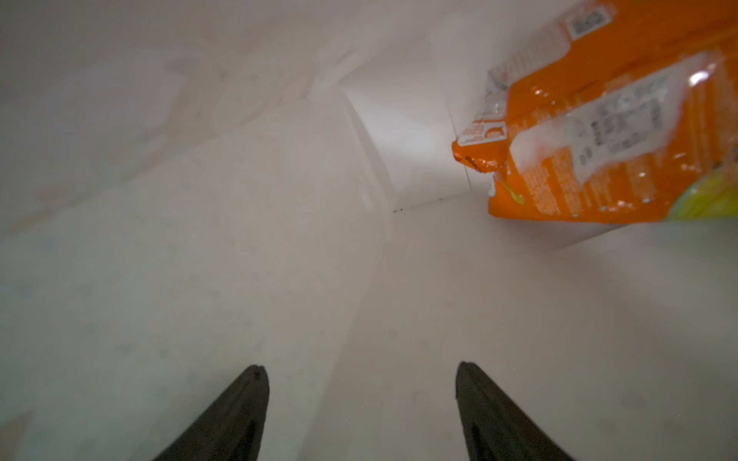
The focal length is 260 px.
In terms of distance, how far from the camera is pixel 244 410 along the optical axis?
0.076m

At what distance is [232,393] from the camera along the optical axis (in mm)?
76

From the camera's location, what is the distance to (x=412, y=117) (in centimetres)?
23.5

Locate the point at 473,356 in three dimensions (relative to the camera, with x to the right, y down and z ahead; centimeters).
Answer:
(7.5, 8.0, 17.1)

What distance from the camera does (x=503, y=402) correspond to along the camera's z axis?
2.79 inches

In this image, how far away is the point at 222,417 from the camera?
6.8cm

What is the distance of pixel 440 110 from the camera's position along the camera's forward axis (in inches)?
8.76

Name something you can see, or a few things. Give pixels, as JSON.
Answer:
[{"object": "orange packet", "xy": [599, 140]}]

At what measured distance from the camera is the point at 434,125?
0.733ft

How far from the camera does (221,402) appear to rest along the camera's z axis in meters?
0.072
